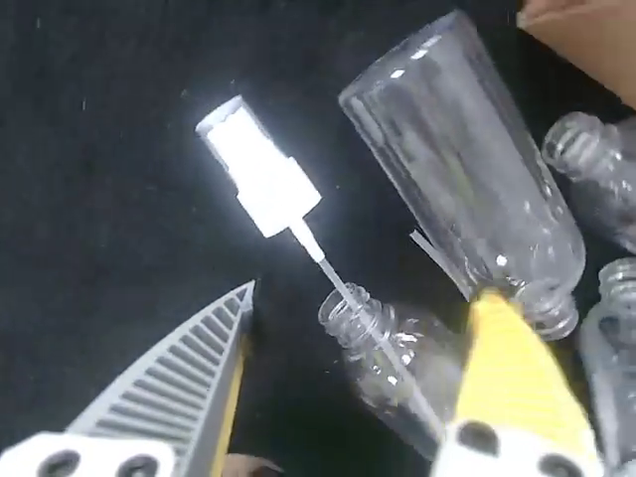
From the camera's point of view, which is nearer: pixel (257,41) or pixel (288,347)?
Out of pixel (257,41) and pixel (288,347), closest to the camera is pixel (257,41).
How far from the camera would you say pixel (96,314) is?
The camera sees pixel (96,314) at a depth of 170 mm.
How far does the camera sit from pixel (173,126)?
Pixel (173,126) has a depth from the camera of 156 mm.
Depth to pixel (324,169), please.
The distance between the lens and pixel (324,169) is 162 mm.
what is distance of pixel (304,266) to the camera
From the viewpoint of this photo, pixel (304,266) is 171 mm away.
Give an estimate of the distance between pixel (173,126) and pixel (96,314).
A string stretched from pixel (173,126) to pixel (96,314) would measure 76 mm.
Give the depth of pixel (408,306) relative to the camera.
Pixel (408,306) is at a depth of 172 mm.
Find the distance between pixel (324,169) and pixel (408,306).
Pixel (408,306) lies at a distance from pixel (324,169) of about 61 mm.
